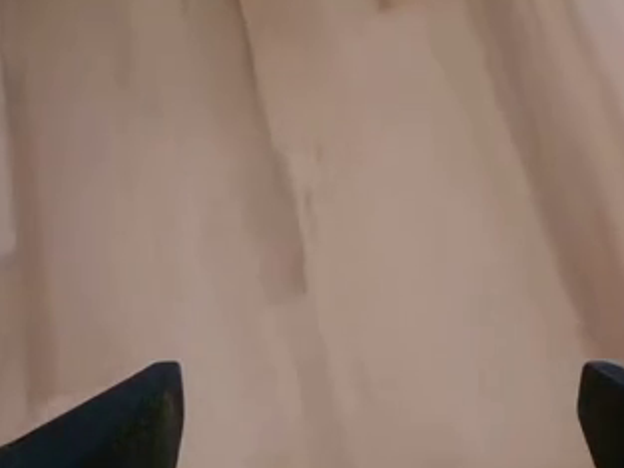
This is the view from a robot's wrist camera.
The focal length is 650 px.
Prompt: What's the distance to the spot at x=230, y=345 from the camera position? I need it in mm. Format: JSON
Response: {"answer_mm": 292}

Prompt: Please determine how far apart the spot at x=230, y=345 and the spot at x=391, y=208 are. I need it in mm. Format: JSON
Response: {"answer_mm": 98}

Prompt: Where along the depth axis is the spot at x=339, y=361, counting from the camera? I need it in mm. Format: JSON
Response: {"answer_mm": 282}

Prompt: At what distance from the camera does the spot at x=553, y=74 appear? I need it in mm. Format: JSON
Response: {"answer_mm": 320}

Prompt: What's the 3D distance the spot at x=339, y=361 to the spot at x=186, y=455? I need it in mm. Format: JSON
Response: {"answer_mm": 78}

Prompt: How much distance separates the camera from the spot at x=10, y=333? I need it in mm. Format: JSON
Response: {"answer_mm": 310}

Prompt: how far away is the spot at x=186, y=455 from the camera in this shot
I need it in mm. Format: JSON
Response: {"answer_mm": 277}

